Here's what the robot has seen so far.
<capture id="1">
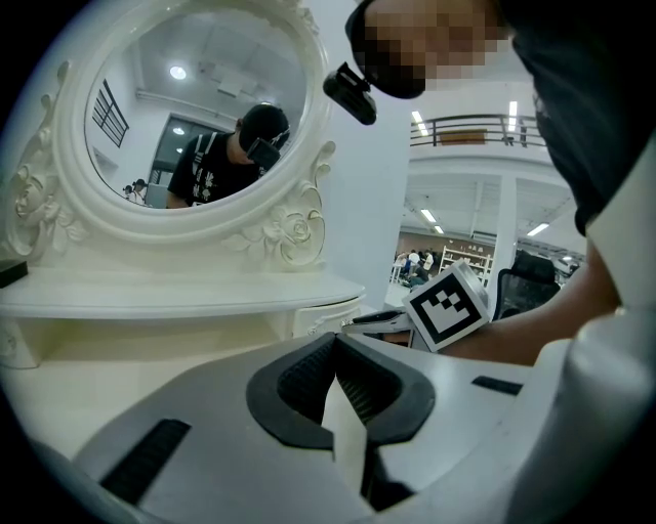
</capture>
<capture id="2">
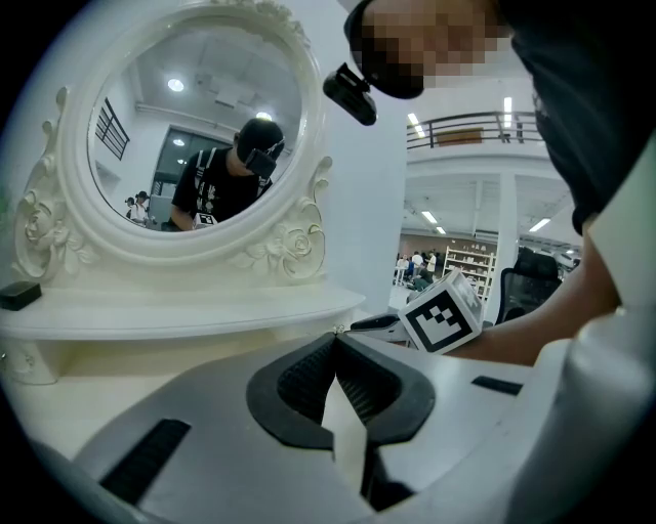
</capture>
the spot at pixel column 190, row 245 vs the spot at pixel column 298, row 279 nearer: The spot at pixel column 190, row 245
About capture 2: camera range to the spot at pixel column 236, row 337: 234 millimetres
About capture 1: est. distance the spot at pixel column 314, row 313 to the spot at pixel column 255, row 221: 188 millimetres
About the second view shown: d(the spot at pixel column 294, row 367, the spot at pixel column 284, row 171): 329 millimetres
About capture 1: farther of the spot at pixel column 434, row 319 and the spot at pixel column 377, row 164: The spot at pixel column 377, row 164
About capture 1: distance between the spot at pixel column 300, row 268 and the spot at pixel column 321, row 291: 109 millimetres
